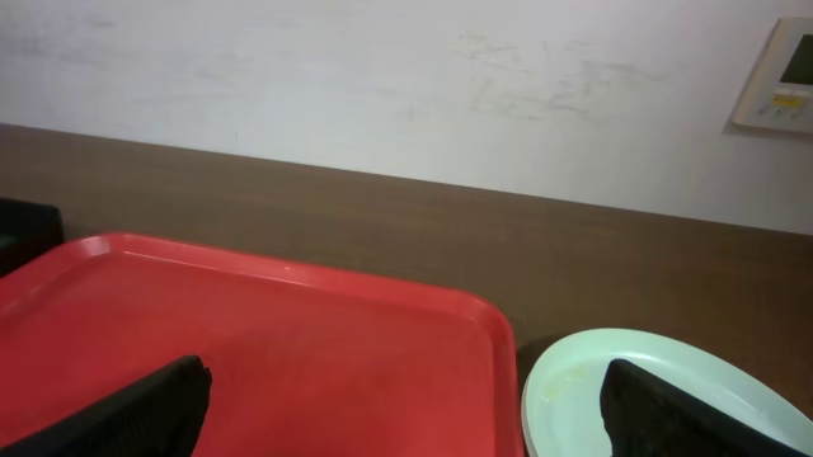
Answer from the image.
Operator: Could you work out the full three-part move from my fingertips to the white plate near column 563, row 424, in m?
Robot: right by 0.105 m, down by 0.159 m, forward by 0.120 m
Operator: What forward distance along the gripper's pointing direction separates the fingertips from the tray near column 360, row 361, in m?
Robot: 0.169 m
Operator: how far sideways is the tray near column 360, row 361 from the tool tip
Report lengths in m.
Robot: left by 0.033 m
